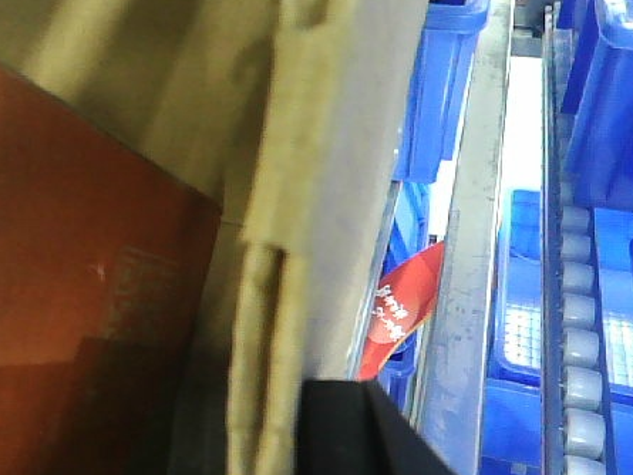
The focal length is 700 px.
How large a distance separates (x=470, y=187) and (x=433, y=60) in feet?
0.321

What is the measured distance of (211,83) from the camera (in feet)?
0.921

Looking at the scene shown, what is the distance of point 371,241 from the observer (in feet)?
0.623

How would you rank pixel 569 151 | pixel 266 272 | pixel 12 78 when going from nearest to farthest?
1. pixel 266 272
2. pixel 12 78
3. pixel 569 151

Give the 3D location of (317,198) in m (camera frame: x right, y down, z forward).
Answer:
(0.000, -0.004, 0.078)

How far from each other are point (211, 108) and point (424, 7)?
0.400ft

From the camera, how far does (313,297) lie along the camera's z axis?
0.269 ft

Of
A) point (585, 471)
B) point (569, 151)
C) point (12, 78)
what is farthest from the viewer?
point (569, 151)

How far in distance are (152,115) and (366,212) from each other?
0.151 meters

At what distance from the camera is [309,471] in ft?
0.285

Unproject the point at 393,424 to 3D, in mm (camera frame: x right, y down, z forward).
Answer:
(10, 25, 96)

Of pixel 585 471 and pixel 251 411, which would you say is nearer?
pixel 251 411

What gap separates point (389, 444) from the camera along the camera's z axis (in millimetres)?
90

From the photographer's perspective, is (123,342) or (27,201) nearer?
(27,201)

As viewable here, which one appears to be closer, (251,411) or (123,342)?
(251,411)

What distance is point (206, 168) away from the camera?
0.275 metres

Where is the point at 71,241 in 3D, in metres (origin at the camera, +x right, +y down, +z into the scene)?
(-0.050, 0.001, 0.140)

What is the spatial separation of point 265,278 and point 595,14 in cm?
51.5

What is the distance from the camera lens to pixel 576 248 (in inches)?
22.74

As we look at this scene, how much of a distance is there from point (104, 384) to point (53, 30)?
18.3 cm

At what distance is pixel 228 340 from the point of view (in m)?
0.237

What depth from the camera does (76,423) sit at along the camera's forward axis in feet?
0.517

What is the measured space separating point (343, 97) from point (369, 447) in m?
0.045
